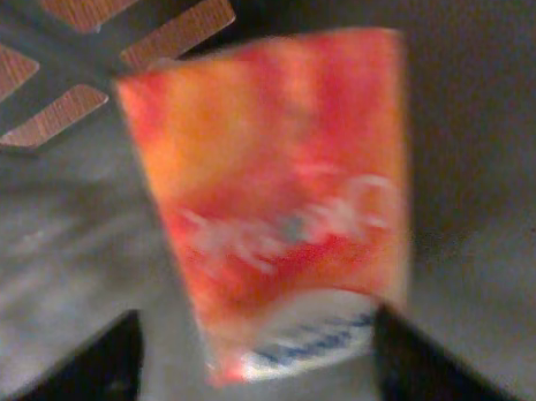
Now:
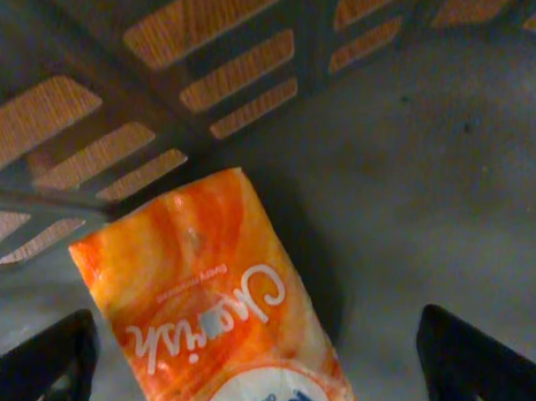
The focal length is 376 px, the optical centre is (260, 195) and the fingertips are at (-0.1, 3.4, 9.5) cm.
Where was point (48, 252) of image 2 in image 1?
[63, 141]
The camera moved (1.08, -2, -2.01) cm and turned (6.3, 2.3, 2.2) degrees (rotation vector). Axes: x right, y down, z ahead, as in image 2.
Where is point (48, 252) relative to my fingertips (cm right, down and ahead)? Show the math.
In image 1: (63, 141)
Lens distortion: small
Without the rotation = (63, 141) rotated by (-6.3, -2.3, -2.2) degrees = (44, 190)
Parallax in y = 190 - 252 = -62 px
Pixels from centre = 190 - 195 = -5 px
Depth = (focal length × move down - pixels from centre × move ahead) / parallax = (376 × (-2) - (-5) × (-2.01)) / (-62) = (-752 - 10.05) / (-62) = -762.05 / (-62) = 12.3 cm
Right of the camera = (x - centre x) × depth / focal length = (48 - 260) × 12.3 / 376 = -6.9 cm
Down from the camera = (y - centre y) × depth / focal length = (252 - 195) × 12.3 / 376 = 1.9 cm
From the fingertips = (right, down, depth) - fingertips = (-6.9, 1.9, 12.3) - (-0.1, 3.4, 9.5) = (-6.8, -1.5, 2.8) cm
Between the fingers? no
